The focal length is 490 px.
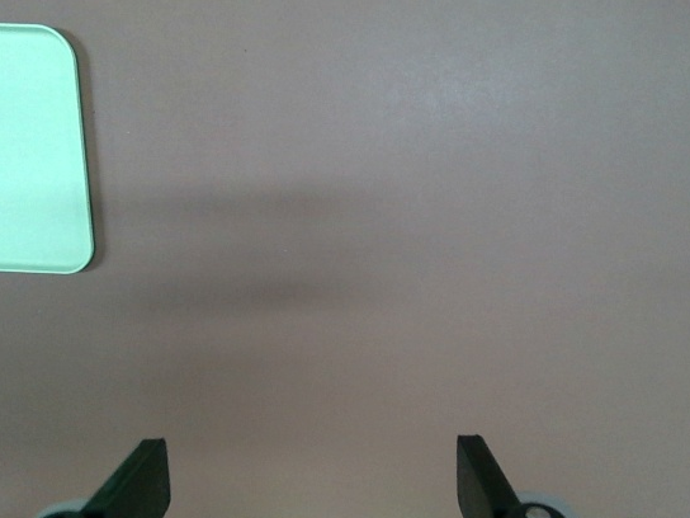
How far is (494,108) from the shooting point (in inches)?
20.17

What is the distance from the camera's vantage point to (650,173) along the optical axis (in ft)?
1.71

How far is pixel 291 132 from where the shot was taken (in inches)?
20.82

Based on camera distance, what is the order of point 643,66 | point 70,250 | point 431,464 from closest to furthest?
point 643,66 → point 70,250 → point 431,464

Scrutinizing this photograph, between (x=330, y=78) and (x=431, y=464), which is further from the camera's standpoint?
(x=431, y=464)

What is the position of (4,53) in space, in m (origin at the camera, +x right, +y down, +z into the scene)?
(-0.363, -0.218, 0.521)

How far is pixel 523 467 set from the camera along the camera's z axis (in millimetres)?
621

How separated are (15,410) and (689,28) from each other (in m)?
0.90

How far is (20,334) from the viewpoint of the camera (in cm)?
60.6

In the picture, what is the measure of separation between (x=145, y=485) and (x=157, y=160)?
0.47 meters

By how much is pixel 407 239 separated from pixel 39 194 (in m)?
0.42

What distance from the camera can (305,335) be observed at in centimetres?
58.8

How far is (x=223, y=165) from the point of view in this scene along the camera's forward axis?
1.775 ft

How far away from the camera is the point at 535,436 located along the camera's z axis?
0.61 metres

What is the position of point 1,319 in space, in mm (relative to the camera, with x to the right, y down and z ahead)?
(-425, 75, 602)

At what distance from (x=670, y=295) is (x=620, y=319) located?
60 millimetres

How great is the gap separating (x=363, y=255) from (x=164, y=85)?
11.11 inches

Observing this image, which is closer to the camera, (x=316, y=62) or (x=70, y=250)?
(x=316, y=62)

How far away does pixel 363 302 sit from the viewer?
1.883 feet

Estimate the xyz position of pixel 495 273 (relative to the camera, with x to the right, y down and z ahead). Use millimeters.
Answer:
(171, 17, 557)

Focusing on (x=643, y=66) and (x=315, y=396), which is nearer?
(x=643, y=66)

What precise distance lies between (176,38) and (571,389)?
1.962 ft

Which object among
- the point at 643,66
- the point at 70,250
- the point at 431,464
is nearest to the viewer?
the point at 643,66
